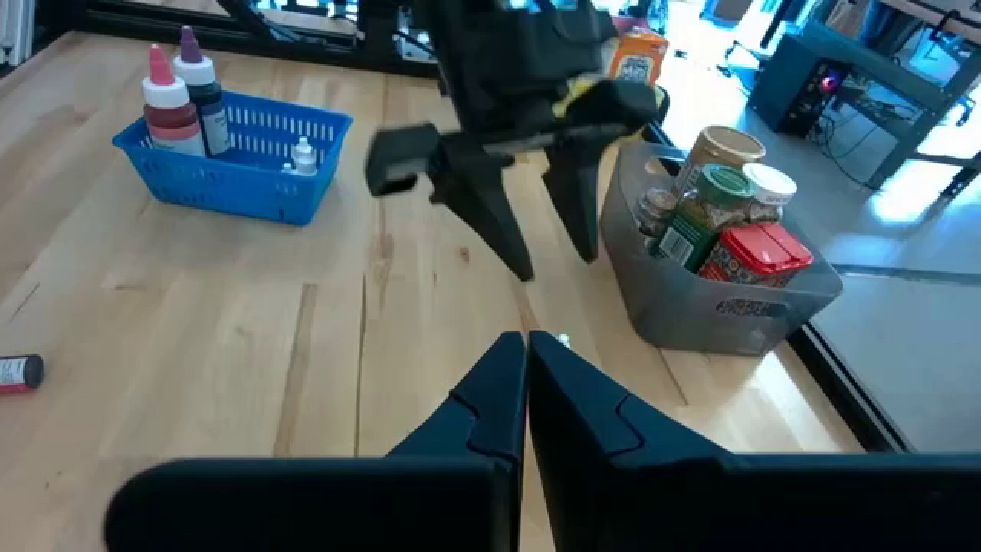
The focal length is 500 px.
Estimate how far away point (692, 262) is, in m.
0.409
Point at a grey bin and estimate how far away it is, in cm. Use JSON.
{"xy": [672, 299], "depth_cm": 36.3}
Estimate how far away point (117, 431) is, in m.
0.270
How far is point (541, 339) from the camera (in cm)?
10.2
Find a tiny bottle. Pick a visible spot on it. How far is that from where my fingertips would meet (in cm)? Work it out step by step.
Where the fingertips would meet: at (536, 357), depth ≈ 10.9 cm
Tiny bottle: at (169, 109), depth ≈ 35.9 cm
Ahead = object depth - fingertip depth = 35.9 - 10.9 = 25.0 cm
Right of the fingertips ≈ -24.2 cm
Down from the fingertips ≈ -13.7 cm
Total distance = √(ahead² + right² + down²) = √(25.0² + (-24.2)² + (-13.7)²) = 37.4 cm
